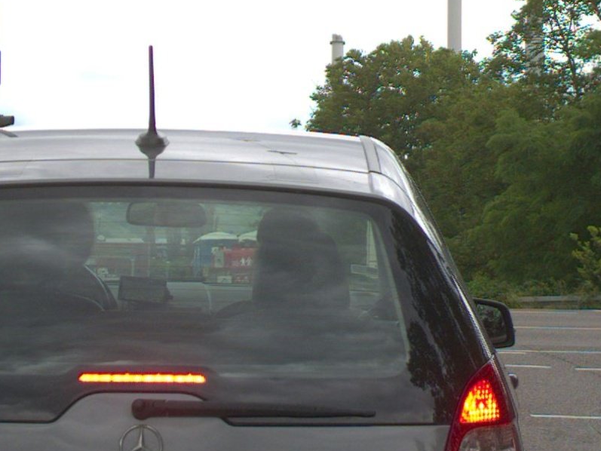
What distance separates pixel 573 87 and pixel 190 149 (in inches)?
2676

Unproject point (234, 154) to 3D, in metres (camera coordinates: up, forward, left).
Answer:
(0.15, 5.53, 0.14)

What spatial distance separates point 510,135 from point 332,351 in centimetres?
6853

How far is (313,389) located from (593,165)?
56.5m

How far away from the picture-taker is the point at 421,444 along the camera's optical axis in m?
5.21

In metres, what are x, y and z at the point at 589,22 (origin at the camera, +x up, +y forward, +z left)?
(5.78, 74.01, -8.28)

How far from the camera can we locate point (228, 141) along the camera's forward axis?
606 cm

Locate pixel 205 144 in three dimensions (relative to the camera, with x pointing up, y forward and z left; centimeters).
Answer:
(20, 641, 24)

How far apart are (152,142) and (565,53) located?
229 feet

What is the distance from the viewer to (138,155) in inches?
223

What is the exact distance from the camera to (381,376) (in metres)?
5.14

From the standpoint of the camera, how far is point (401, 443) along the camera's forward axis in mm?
5204

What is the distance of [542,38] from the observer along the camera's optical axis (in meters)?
74.0

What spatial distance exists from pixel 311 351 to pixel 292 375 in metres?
0.30

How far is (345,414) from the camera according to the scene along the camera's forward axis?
5.21 metres

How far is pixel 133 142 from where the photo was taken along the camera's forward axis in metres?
6.15

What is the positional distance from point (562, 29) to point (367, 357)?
70425mm

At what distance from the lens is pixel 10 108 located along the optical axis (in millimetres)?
46081
